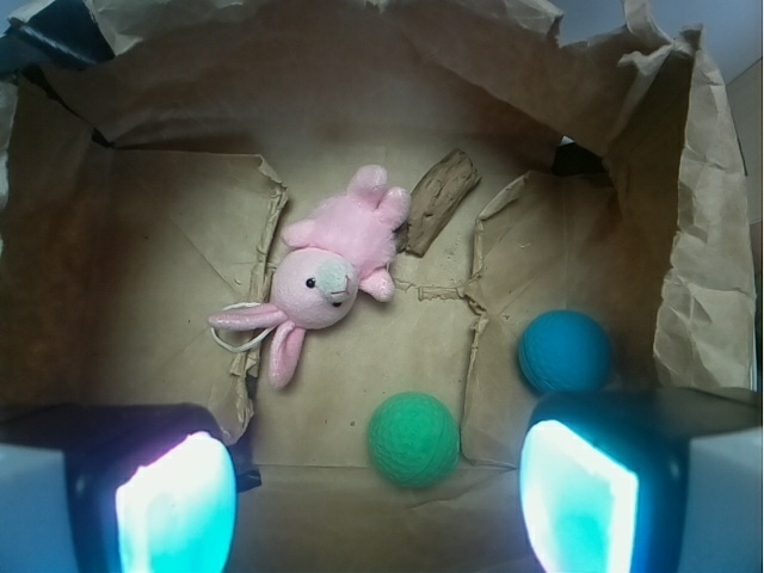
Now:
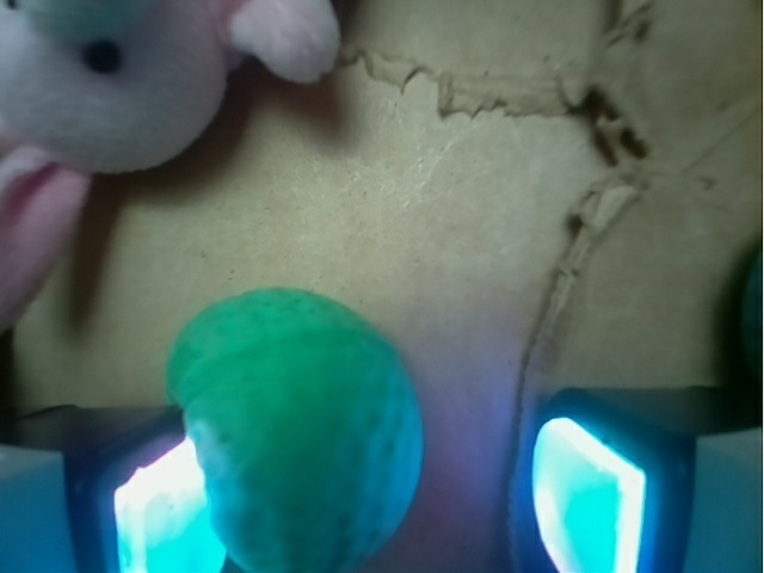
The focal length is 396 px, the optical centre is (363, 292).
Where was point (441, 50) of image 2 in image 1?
[417, 278]
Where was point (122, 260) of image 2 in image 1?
[306, 357]
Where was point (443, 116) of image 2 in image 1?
[420, 300]
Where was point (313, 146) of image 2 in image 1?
[376, 312]
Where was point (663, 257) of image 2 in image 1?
[493, 343]
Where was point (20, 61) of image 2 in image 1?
[311, 303]
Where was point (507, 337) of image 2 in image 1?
[448, 373]
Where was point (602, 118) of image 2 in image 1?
[470, 301]
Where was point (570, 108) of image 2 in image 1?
[460, 297]
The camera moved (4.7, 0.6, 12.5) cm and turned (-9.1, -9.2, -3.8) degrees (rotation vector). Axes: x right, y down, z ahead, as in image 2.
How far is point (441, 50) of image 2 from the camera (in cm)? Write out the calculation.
Same point in image 1: (417, 278)
Lens distortion: small
With the camera's turn undone = (417, 278) rotated by (9.1, 9.2, 3.8) degrees = (489, 218)
Parallax in y = 218 - 50 = 168 px
Pixels from centre = 218 - 292 = -74 px
Depth = (focal length * move down - pixels from centre * move ahead) / parallax = (396 * 0.6 - (-74) * 12.5) / 168 = (237.6 - (-925)) / 168 = 1162.6 / 168 = 6.9 cm
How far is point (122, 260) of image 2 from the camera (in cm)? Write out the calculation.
Same point in image 1: (306, 357)
Lens distortion: small
With the camera's turn undone = (306, 357) rotated by (9.1, 9.2, 3.8) degrees = (368, 291)
Parallax in x = 368 - 122 = 246 px
Pixels from centre = 368 - 363 = 5 px
Depth = (focal length * move right - pixels from centre * move ahead) / parallax = (396 * 4.7 - 5 * 12.5) / 246 = (1861.2 - 62.5) / 246 = 1798.7 / 246 = 7.3 cm
